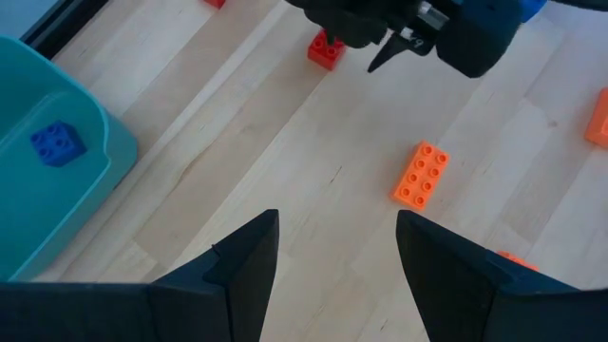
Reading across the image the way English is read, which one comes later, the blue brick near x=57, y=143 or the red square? the red square
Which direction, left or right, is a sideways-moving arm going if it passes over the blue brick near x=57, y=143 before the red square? right
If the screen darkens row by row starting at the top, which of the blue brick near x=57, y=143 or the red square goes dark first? the red square
